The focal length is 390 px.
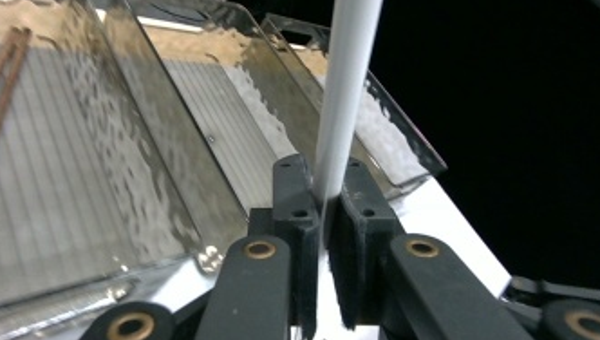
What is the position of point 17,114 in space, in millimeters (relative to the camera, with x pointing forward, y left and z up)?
(278, 209, 41)

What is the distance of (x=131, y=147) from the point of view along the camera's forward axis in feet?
0.87

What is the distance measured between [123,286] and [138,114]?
111mm

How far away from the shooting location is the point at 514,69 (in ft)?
3.40

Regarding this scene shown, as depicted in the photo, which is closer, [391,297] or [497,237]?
[391,297]

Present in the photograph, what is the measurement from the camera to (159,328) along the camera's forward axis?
0.182 ft

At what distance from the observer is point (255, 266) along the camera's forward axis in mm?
67

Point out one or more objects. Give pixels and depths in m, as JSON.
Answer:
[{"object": "white chopstick", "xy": [349, 69], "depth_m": 0.073}]

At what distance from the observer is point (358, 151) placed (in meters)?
0.41

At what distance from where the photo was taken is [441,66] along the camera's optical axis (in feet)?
3.70

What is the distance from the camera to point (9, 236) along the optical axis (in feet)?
0.75

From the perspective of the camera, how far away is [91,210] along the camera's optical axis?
27.0 cm

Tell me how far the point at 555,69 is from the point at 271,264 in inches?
45.25

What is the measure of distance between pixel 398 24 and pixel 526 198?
1.980 feet

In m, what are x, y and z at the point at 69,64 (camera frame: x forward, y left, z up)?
(0.324, 0.198, 0.091)

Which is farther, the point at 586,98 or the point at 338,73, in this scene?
the point at 586,98

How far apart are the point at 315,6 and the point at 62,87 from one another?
1.12 metres
